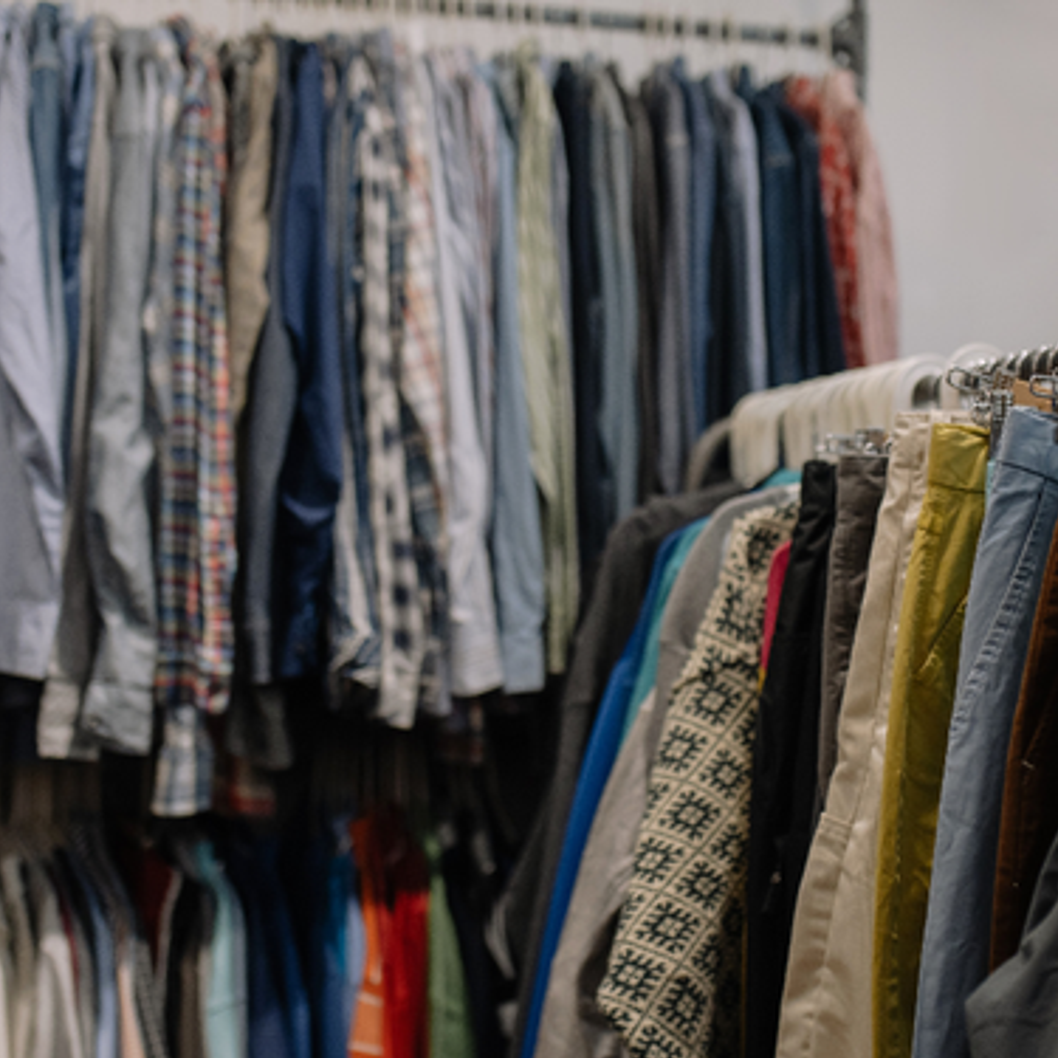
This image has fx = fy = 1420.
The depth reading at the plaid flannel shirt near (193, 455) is 1.7 metres.
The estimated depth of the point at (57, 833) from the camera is 1.9 metres.
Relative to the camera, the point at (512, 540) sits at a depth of 1.8 metres.
